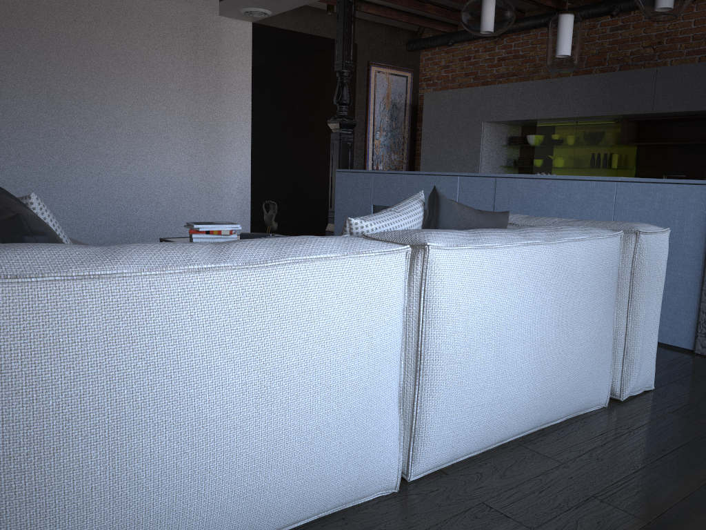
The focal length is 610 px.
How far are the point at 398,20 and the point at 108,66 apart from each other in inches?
131

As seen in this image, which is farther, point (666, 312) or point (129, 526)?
point (666, 312)

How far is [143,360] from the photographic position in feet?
3.59

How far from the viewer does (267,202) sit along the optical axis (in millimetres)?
3806

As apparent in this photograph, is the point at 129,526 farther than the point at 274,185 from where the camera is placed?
No

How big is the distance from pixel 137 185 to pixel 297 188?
309 cm

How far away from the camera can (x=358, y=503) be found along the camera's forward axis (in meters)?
1.53

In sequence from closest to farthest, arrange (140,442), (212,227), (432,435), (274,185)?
(140,442) → (432,435) → (212,227) → (274,185)

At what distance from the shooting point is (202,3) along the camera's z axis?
6.38 meters

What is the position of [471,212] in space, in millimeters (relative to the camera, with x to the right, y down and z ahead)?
(405, -192, 2096)

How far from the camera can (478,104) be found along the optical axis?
6790mm

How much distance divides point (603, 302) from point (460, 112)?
5.28 meters

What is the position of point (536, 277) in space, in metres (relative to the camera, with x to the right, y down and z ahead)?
(0.55, 0.02, 1.84)

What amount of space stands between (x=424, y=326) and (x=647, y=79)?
480cm

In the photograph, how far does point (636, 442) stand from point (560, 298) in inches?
21.0

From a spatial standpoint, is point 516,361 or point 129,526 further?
point 516,361

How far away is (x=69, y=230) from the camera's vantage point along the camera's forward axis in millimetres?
5883

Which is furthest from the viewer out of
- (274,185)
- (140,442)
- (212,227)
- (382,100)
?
(274,185)

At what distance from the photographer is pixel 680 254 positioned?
9.91ft

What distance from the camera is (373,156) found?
806 cm

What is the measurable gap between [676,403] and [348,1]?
4.21m

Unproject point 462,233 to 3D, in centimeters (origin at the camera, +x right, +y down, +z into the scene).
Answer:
(32, -10, 177)

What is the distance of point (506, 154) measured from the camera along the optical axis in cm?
710
